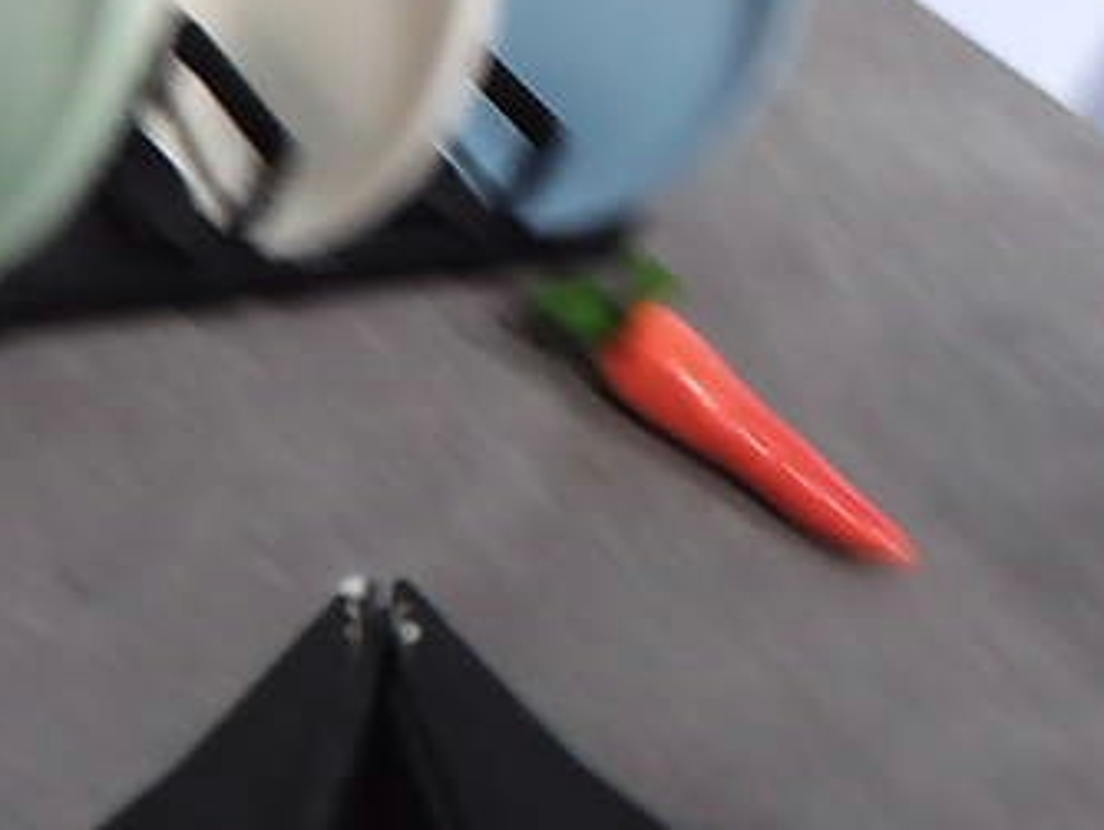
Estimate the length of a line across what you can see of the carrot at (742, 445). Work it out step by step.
Real size ≈ 14.9 cm
Edges: (591, 281), (840, 551)
Apparent size = √((840 - 591)² + (551 - 281)²) = 367 px
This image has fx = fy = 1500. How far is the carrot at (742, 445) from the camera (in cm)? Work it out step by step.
Distance from the camera = focal length · real size / apparent size = 1500 · 14.9 / 367 = 60.9 cm
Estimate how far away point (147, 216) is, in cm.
59.6
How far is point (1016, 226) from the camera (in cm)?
87.3
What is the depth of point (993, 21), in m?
1.425
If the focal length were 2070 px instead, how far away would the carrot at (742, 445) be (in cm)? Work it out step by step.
Distance from the camera = focal length · real size / apparent size = 2070 · 14.9 / 367 = 84.0 cm
